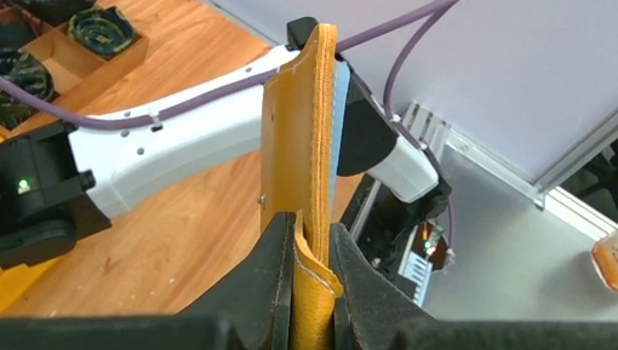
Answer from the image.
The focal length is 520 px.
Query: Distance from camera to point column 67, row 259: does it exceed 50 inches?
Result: No.
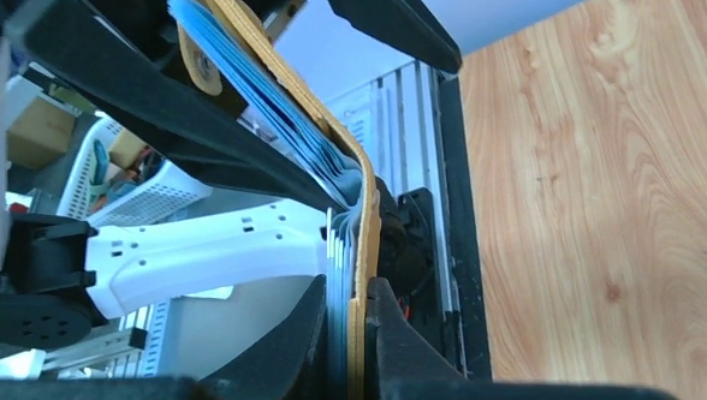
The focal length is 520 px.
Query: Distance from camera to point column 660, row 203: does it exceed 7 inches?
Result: Yes.
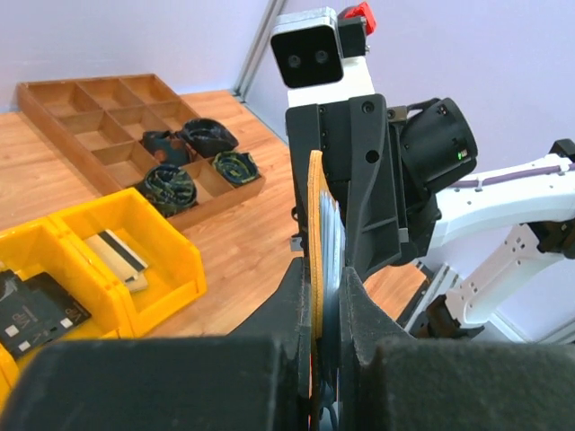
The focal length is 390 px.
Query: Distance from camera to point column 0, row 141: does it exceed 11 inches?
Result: Yes.
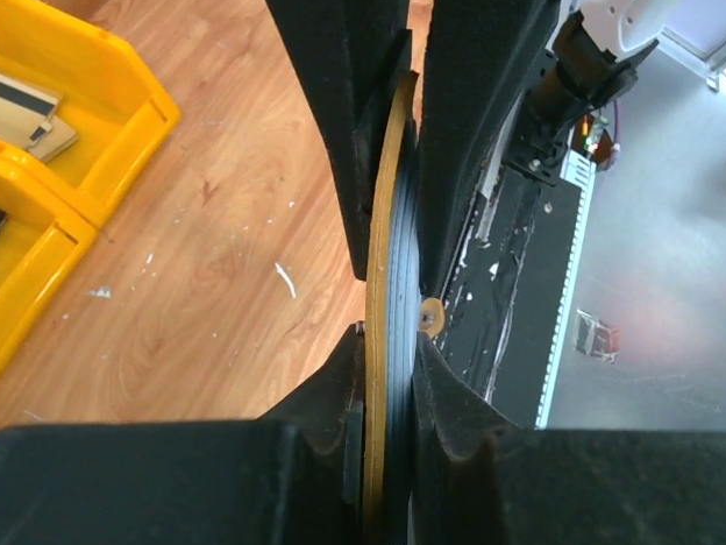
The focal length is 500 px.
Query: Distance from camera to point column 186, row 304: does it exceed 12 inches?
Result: Yes.
